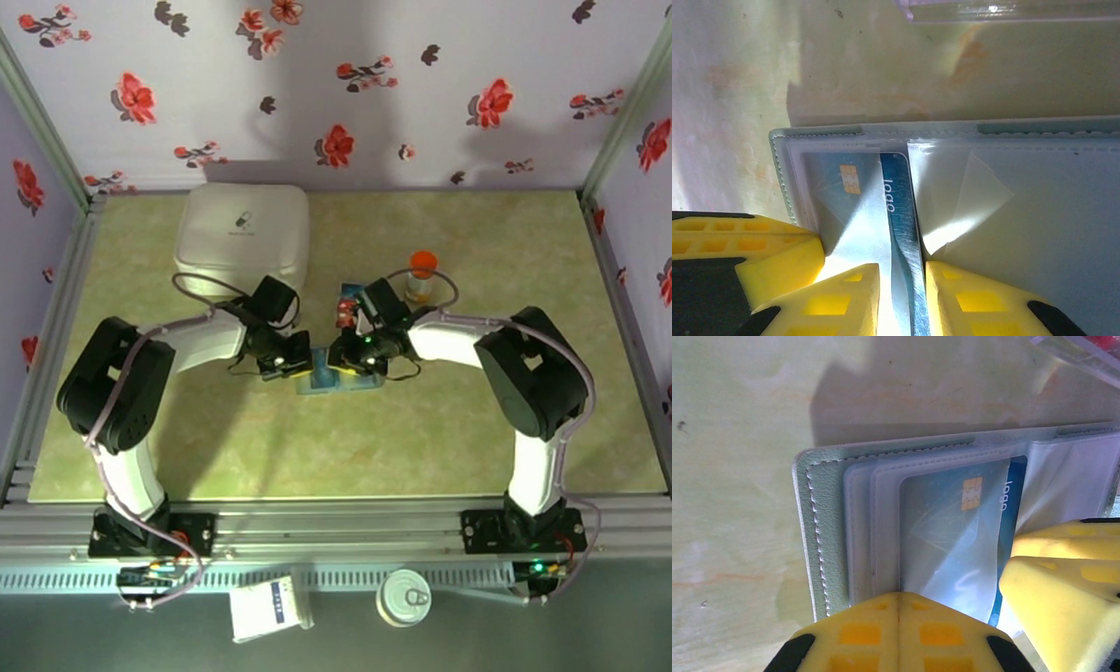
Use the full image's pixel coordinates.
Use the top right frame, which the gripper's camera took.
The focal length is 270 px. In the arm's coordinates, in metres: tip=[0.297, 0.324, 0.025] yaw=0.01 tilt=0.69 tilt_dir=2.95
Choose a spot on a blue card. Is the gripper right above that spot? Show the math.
Blue card: at (897, 203)
Spot straight below the gripper: (910, 268)
Error right in the image ~ -0.005 m
Error up in the image ~ 0.024 m
Image right, in the arm's axes = (cos(yaw), sin(yaw)) = (cos(0.01), sin(0.01)) = (1.000, 0.010)
Image up, in the arm's axes = (-sin(yaw), cos(yaw)) = (-0.010, 1.000)
Move = error right * image right + error up * image up = -0.005 * (1.000, 0.010) + 0.024 * (-0.010, 1.000) = (-0.005, 0.024) m
Target = tip + move = (0.297, 0.324) + (-0.005, 0.024) = (0.292, 0.348) m
Distance to move = sqrt((-0.005)**2 + 0.024**2) = 0.025 m
Lined up (within 0.02 m)? 0.025 >= 0.02, so no
